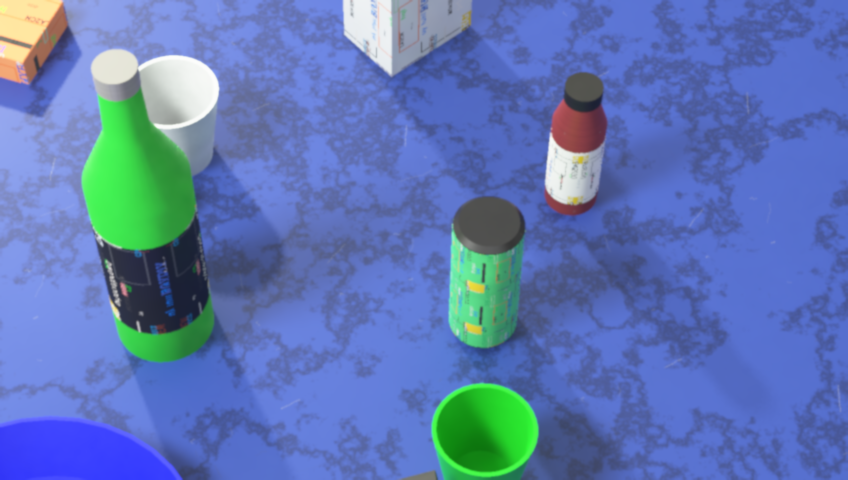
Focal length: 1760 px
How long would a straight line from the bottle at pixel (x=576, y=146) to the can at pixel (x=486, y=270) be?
0.5 ft
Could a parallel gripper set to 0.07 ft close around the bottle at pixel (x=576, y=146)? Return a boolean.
False
